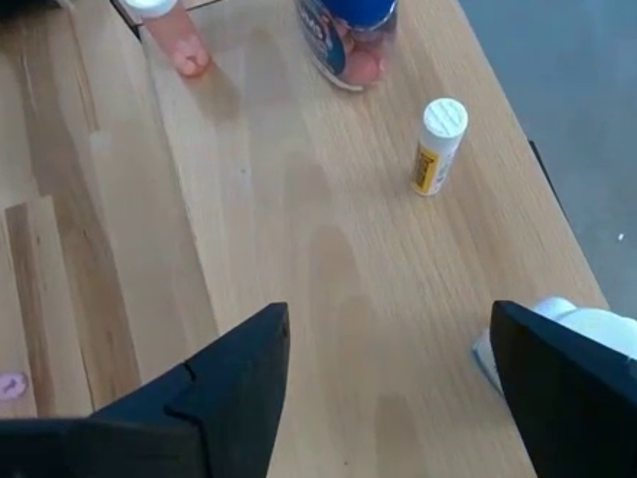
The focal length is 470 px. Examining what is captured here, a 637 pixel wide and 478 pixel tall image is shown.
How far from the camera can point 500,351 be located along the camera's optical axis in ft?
0.32

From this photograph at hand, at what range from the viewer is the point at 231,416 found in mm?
69

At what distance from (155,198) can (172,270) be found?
0.232 ft

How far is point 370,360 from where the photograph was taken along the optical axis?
23.7 centimetres

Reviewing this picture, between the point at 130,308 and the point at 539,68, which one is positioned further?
the point at 539,68

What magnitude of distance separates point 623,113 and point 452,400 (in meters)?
1.41

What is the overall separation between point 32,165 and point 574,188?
126.4 centimetres

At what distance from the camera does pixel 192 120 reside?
0.28m

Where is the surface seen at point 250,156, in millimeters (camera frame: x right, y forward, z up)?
(-39, 272, 47)

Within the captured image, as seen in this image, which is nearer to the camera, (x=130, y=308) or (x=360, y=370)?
(x=360, y=370)

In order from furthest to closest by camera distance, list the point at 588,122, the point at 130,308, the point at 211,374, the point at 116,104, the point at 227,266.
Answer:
1. the point at 588,122
2. the point at 116,104
3. the point at 130,308
4. the point at 227,266
5. the point at 211,374

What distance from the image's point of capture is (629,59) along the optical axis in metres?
1.33

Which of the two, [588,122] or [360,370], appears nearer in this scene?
[360,370]

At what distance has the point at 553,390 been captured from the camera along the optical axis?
0.08 meters

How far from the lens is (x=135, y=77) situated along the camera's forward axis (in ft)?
1.55

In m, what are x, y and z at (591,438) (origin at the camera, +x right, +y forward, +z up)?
(0.041, 0.066, -0.030)

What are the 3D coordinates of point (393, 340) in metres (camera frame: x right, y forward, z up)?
(0.039, 0.238, -0.052)

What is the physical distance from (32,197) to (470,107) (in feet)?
1.30

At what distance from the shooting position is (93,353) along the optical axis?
405mm

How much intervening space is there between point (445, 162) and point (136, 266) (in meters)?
0.31

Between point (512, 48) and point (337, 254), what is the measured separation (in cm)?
140.3

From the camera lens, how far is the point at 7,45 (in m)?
0.49

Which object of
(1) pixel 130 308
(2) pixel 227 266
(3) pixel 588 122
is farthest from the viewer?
(3) pixel 588 122
